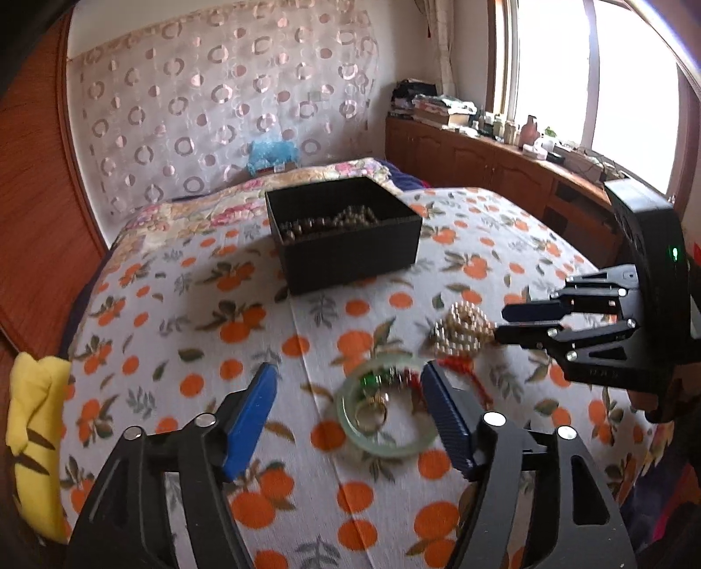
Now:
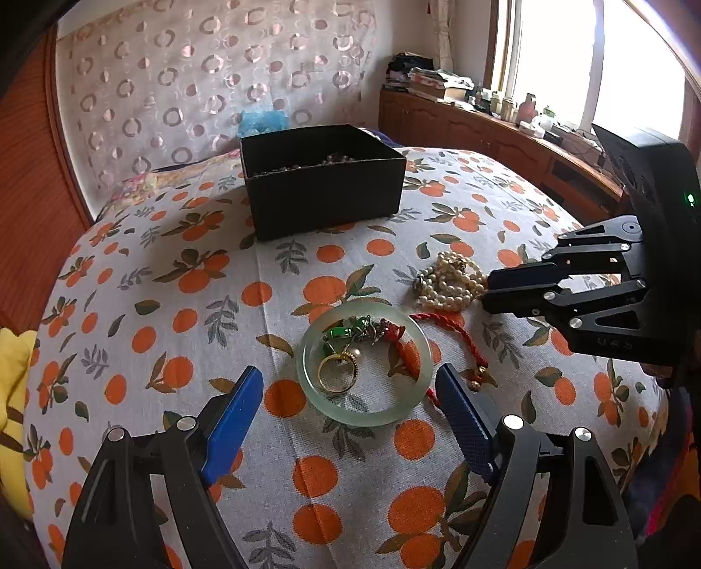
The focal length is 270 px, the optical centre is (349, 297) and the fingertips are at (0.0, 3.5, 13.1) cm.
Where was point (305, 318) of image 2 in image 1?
[340, 368]
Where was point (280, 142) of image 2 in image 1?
[302, 195]
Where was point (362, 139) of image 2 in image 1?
[379, 191]
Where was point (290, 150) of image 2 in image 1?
[312, 201]
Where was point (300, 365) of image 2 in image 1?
[340, 409]
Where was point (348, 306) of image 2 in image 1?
[377, 357]
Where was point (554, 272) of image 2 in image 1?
[558, 309]
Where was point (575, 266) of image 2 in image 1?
[578, 306]
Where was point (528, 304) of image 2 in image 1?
[533, 339]
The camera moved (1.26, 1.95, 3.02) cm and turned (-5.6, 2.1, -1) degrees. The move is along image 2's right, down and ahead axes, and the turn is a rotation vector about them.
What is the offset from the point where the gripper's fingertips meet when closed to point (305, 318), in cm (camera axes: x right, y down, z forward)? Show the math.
Match in image 1: (340, 368)
Lens distortion: small
With the camera's turn undone = (340, 368) rotated by (5.6, -2.1, 1) degrees = (329, 340)
Shift in x = 329 - 305 = 24 px
Pixels from centre = 329 - 349 = -20 px
Depth = (focal length * move right - pixels from centre * move ahead) / shift = (270 * 1.26 - (-20) * 3.02) / 24 = (340.2 - (-60.4)) / 24 = 400.6 / 24 = 16.7 cm
Right of the camera = (x - centre x) * depth / focal length = (305 - 349) * 16.7 / 270 = -2.7 cm
Down from the camera = (y - centre y) * depth / focal length = (318 - 297) * 16.7 / 270 = 1.3 cm
Offset = (right, down, depth) - fingertips = (-2.7, 1.3, 16.7) - (0.0, 3.5, 13.1) = (-2.7, -2.2, 3.6) cm
If I closed now, would that point be between the fingertips? no
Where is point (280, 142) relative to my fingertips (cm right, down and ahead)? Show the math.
Match in image 1: (302, 195)
Lens distortion: too large to triangulate
Estimated depth ~ 25.3 cm
Right of the camera ~ -7.5 cm
Down from the camera ~ -17.0 cm
Offset = (right, down, depth) - fingertips = (-7.5, -17.0, 25.3) - (0.0, 3.5, 13.1) = (-7.5, -20.5, 12.2) cm
If I closed now, would that point be between the fingertips? no
